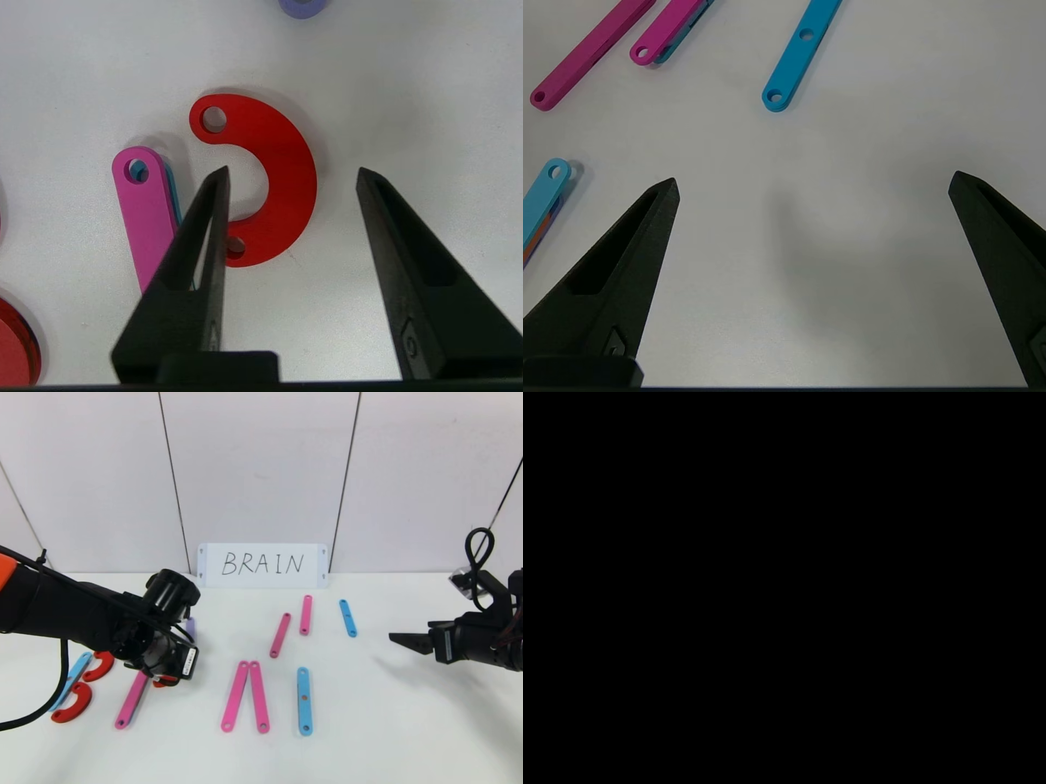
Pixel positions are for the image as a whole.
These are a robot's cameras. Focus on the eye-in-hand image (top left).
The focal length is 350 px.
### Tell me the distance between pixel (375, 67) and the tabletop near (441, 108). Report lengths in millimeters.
About 28 mm apart.

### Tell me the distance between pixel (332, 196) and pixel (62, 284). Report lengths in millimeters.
About 129 mm apart.

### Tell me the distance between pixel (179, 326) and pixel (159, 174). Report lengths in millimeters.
About 74 mm apart.

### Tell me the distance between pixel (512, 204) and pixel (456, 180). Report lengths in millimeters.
About 24 mm apart.

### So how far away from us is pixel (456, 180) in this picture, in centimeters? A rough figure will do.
I'd estimate 13 cm.

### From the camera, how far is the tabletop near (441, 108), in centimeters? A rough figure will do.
About 12 cm from the camera.

